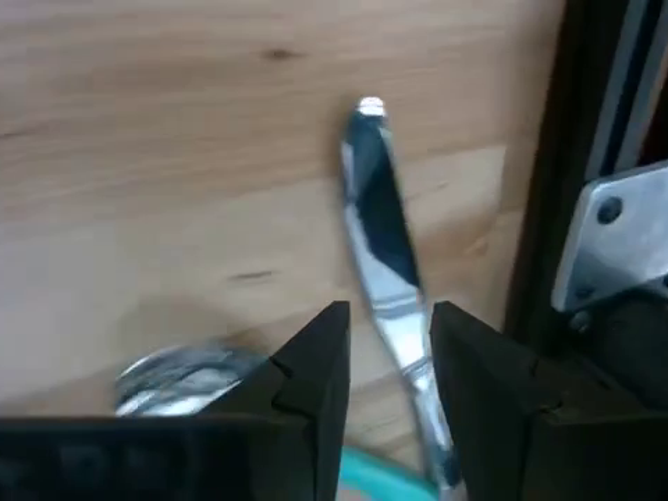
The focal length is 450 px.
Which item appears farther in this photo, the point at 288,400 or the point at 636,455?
the point at 288,400

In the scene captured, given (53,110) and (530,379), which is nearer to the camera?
(530,379)

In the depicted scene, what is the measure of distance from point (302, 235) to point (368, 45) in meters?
0.06

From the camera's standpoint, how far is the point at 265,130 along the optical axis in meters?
0.12

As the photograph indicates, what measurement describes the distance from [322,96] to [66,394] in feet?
0.38

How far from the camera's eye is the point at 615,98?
0.451 ft

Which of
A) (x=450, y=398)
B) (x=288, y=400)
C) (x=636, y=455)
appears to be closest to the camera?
(x=636, y=455)

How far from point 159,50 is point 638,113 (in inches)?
5.79

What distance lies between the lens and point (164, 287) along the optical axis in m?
0.14

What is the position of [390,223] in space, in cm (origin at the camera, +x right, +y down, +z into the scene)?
(1.9, -0.9, 14.9)

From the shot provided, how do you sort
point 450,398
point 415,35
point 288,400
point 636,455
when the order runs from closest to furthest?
point 636,455 < point 288,400 < point 450,398 < point 415,35

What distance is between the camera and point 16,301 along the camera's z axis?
12.3cm

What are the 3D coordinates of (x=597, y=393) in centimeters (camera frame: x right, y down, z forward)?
(3.8, 2.1, 6.3)

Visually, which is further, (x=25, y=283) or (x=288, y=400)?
(x=25, y=283)

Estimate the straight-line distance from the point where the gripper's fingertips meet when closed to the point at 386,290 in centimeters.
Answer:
5.2

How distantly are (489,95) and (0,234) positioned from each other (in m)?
0.14

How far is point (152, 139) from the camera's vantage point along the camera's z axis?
0.12 meters

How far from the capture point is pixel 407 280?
0.530ft

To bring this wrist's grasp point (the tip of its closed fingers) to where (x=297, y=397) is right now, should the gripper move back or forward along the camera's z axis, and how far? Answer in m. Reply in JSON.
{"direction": "back", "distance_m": 0.045}

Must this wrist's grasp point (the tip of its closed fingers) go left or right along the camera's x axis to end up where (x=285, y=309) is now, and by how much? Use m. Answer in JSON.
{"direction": "left", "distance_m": 0.033}

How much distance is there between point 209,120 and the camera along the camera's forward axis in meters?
0.12

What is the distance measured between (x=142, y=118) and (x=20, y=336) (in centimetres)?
6.9

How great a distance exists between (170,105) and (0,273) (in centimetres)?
6.1

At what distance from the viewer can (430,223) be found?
15.7 centimetres

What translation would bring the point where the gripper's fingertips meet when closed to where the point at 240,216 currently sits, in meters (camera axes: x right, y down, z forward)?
(-0.044, -0.028, 0.025)

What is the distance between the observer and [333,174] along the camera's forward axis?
0.14 metres

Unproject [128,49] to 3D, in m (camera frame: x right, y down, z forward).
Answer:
(-0.047, -0.046, 0.106)
